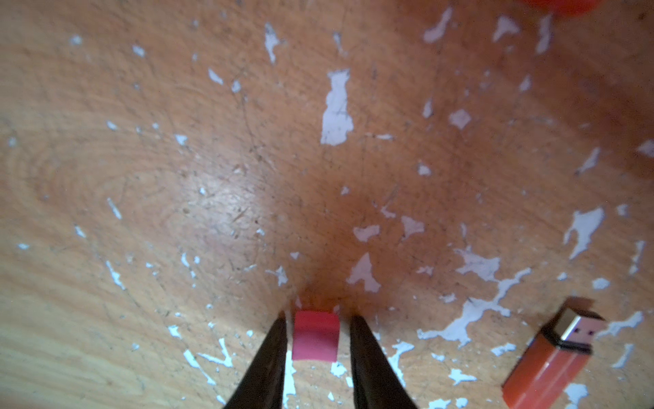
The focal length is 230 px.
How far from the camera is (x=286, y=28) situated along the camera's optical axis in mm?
62

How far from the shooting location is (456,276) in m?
0.09

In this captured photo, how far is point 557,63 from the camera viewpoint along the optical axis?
6.5 centimetres

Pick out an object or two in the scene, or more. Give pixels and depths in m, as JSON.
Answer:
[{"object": "table", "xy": [177, 141], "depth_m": 0.072}, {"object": "orange drive", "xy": [551, 358], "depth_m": 0.094}]

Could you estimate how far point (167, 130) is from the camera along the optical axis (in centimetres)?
7.1

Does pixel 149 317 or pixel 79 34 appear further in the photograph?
pixel 149 317

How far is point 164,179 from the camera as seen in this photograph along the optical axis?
76 millimetres

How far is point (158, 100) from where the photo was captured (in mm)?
68

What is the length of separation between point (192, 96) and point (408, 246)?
0.277ft

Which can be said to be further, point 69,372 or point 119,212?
point 69,372

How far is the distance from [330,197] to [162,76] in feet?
0.20

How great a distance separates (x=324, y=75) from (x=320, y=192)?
1.29 inches

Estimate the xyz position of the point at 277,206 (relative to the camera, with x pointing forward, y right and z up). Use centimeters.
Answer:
(7.9, -1.5, -0.2)

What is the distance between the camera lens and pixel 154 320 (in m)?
0.10

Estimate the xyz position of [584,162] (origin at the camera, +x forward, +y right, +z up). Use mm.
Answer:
(74, 86, 11)

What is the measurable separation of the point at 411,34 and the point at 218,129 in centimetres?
6.1

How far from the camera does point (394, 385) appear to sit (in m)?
0.06
